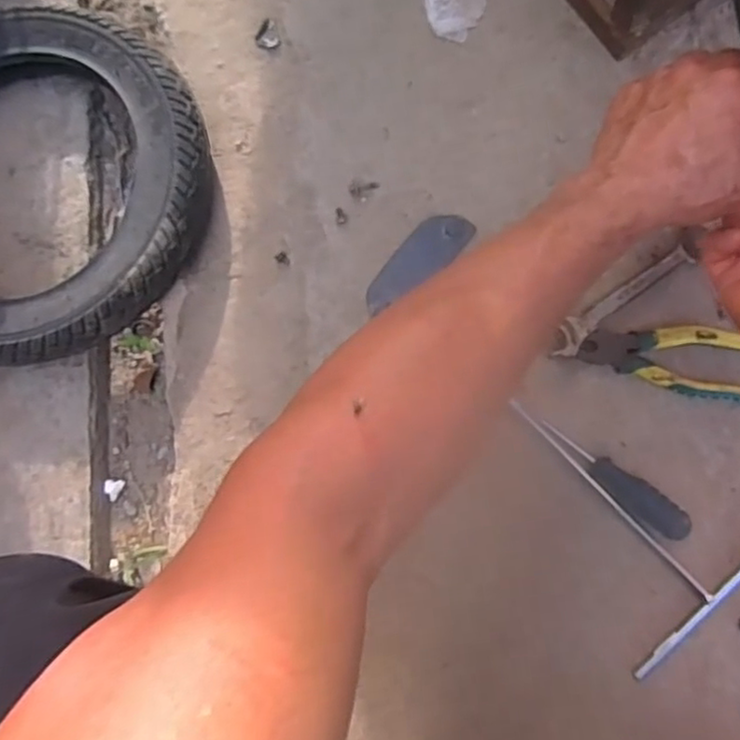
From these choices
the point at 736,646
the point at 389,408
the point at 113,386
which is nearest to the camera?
the point at 389,408

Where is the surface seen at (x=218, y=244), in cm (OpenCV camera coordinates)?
(-15.6, -13.2, 67.2)

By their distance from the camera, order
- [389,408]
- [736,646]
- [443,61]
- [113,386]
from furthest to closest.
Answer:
[113,386], [443,61], [736,646], [389,408]

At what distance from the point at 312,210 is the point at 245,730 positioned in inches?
20.83

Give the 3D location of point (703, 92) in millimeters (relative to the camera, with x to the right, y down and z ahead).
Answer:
(179, -150, 316)

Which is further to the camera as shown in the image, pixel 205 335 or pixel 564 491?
pixel 205 335

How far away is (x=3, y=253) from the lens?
70.9cm

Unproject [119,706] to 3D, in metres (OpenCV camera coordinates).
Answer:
(-0.070, 0.096, 0.192)

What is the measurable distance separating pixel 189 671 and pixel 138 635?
30 millimetres

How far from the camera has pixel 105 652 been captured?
0.214m

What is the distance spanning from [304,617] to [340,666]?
0.022 m

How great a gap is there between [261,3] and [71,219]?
31.0cm

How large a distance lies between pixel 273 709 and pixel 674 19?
0.689 m

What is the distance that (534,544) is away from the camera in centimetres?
57.7

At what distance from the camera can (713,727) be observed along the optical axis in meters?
0.543

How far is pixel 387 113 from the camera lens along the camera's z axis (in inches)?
24.89

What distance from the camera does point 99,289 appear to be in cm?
61.5

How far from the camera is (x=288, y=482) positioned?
0.255 metres

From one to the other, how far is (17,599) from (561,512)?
1.483 feet

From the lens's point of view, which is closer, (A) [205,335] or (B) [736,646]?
(B) [736,646]

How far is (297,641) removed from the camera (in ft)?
0.695

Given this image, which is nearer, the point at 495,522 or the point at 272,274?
the point at 495,522

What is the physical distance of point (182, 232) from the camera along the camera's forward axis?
619 millimetres
